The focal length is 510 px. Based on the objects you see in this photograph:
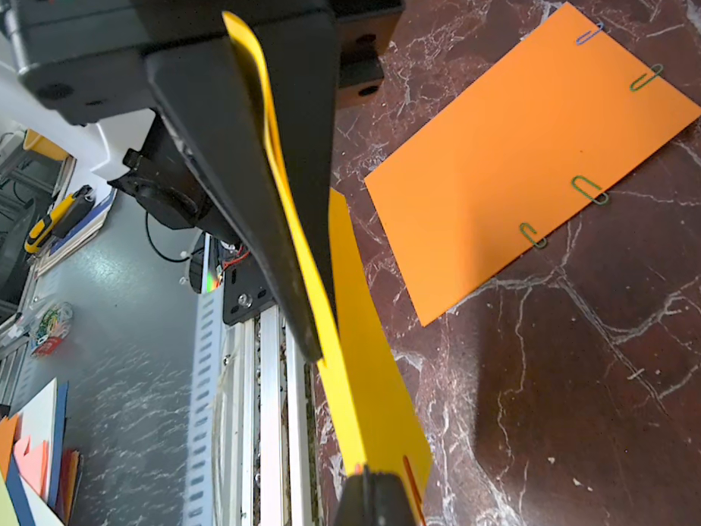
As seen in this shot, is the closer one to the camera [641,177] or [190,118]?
[190,118]

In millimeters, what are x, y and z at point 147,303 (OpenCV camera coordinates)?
(-231, 40, 604)

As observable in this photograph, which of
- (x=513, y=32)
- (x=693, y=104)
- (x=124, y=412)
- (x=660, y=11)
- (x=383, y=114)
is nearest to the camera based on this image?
(x=693, y=104)

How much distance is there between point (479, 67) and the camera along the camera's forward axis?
0.412 metres

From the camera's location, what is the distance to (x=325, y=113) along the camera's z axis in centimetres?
12.4

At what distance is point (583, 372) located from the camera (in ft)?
0.929

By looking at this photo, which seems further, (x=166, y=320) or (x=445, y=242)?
(x=166, y=320)

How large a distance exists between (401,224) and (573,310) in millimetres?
150

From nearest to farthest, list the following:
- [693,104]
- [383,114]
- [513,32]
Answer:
[693,104] → [513,32] → [383,114]

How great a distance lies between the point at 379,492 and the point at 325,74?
8.6 cm

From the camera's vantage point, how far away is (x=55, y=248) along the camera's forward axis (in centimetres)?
84.0

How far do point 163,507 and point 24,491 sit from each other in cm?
19.0

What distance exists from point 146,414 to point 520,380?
37.8 cm

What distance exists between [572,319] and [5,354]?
2.687 ft

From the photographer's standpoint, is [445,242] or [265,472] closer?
[445,242]

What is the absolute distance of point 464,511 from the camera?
300 millimetres

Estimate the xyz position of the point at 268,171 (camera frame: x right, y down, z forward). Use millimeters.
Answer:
(-19, -21, 122)

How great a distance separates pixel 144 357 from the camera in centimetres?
56.4

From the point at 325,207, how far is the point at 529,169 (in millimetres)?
258

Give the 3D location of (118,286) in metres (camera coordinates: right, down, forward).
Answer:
(-0.290, 0.024, 0.662)

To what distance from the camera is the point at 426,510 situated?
0.315m

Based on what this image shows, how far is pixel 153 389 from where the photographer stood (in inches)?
20.94

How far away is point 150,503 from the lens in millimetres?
471
